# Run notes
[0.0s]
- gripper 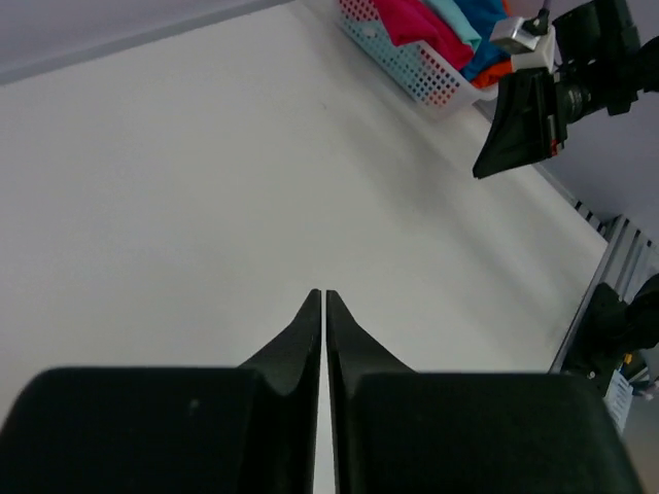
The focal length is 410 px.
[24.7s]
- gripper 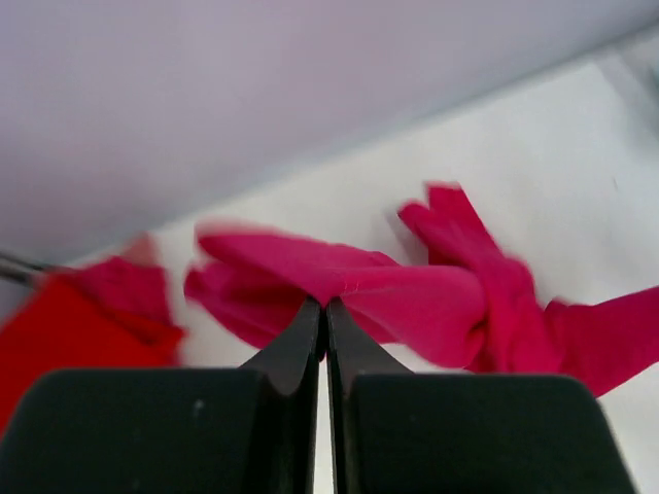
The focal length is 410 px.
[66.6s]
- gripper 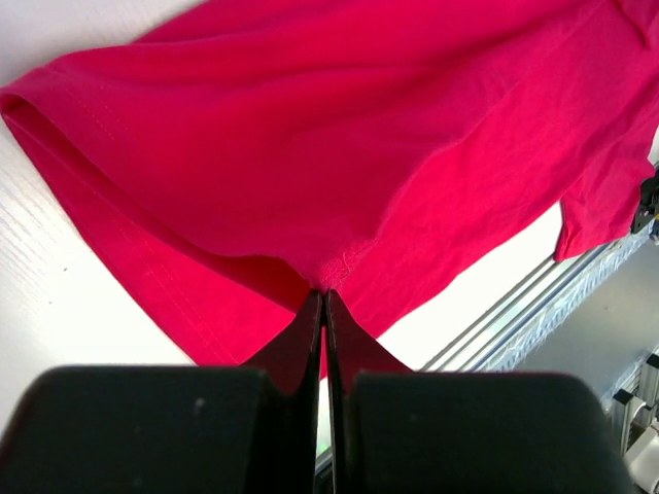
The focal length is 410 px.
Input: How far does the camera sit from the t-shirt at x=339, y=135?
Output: 26.6 centimetres
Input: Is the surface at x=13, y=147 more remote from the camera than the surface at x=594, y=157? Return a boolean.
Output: false
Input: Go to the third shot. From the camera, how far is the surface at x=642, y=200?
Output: 54.6 centimetres
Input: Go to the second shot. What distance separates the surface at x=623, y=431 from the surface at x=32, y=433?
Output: 62.4 centimetres
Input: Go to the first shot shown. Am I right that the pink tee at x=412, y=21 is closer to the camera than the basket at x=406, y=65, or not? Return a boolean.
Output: true
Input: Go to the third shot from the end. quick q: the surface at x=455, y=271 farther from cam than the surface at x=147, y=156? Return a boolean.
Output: true
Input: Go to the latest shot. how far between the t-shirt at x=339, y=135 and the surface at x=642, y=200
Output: 50.6 centimetres
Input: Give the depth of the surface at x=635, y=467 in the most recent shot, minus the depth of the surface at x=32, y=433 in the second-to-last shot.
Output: 91.1 centimetres
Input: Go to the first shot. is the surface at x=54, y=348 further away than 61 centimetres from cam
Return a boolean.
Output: false
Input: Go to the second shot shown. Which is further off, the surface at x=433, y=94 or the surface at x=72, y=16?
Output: the surface at x=433, y=94
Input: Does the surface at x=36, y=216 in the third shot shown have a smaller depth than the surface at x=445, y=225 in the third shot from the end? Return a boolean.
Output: true
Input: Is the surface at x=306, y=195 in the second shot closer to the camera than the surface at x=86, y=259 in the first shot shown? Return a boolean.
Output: false
